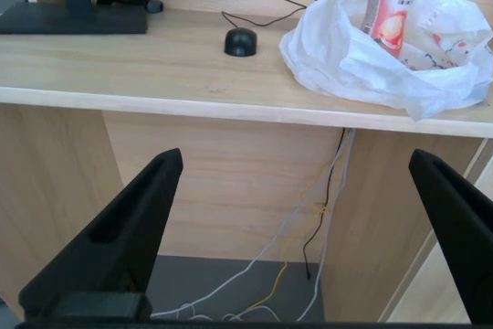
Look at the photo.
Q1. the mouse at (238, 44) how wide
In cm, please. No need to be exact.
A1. 5 cm

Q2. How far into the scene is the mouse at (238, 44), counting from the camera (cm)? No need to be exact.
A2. 46 cm

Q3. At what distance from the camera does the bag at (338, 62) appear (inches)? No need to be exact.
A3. 12 in

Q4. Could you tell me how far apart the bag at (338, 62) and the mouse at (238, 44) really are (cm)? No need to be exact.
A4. 21 cm

